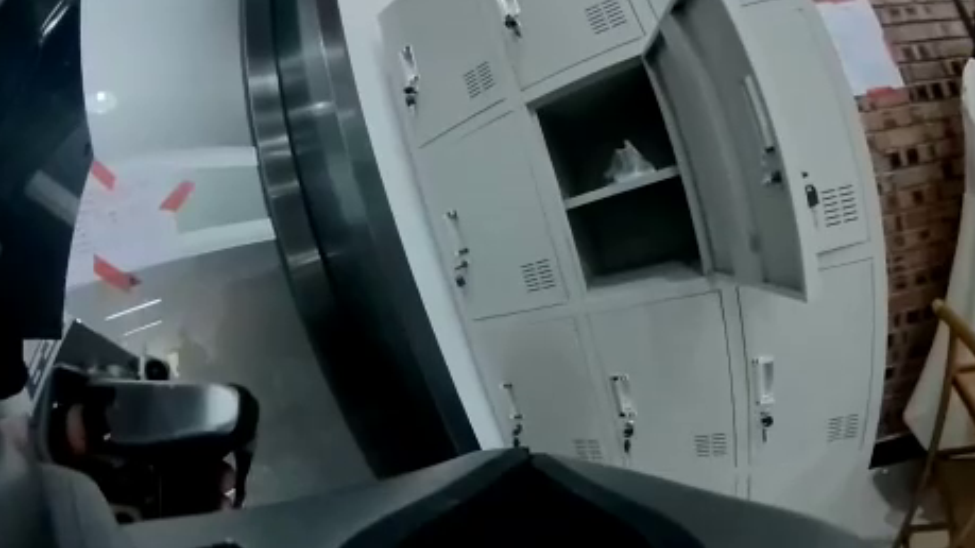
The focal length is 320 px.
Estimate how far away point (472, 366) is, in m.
0.858
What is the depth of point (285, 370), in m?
0.626
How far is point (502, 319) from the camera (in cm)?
77.4
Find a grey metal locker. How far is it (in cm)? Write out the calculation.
Location: (489, 228)
Opposite edges: (470, 128), (510, 310)
Size in the image = sqrt((510 - 470)^2 + (310 - 128)^2) = 186 px
True size ≈ 43.4 cm
Distance from the camera = focal length * true size / size in the image = 320 * 43.4 / 186 = 74.7 cm
